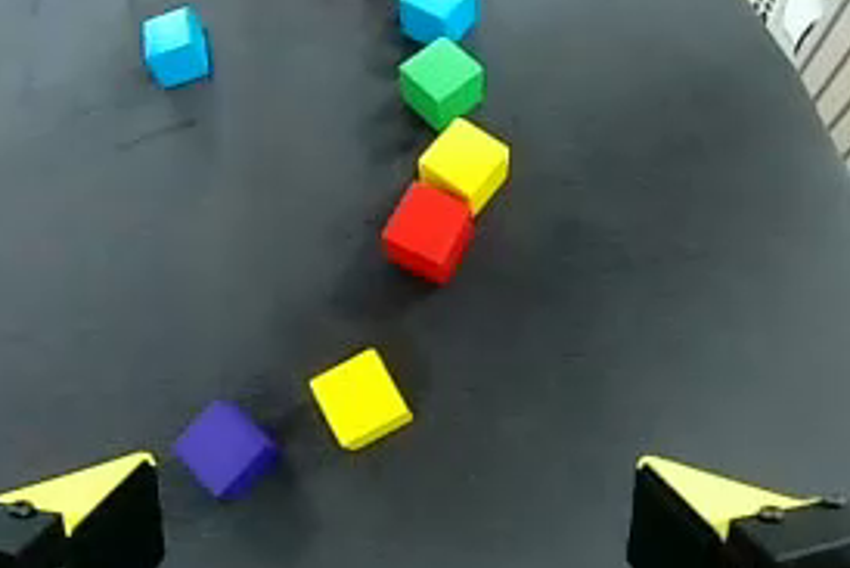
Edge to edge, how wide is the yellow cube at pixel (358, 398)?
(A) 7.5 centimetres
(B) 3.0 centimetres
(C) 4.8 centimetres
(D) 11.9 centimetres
(B)

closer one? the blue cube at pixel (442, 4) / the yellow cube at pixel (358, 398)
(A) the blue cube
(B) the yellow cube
(B)

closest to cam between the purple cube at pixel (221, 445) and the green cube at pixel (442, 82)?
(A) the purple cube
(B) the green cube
(A)

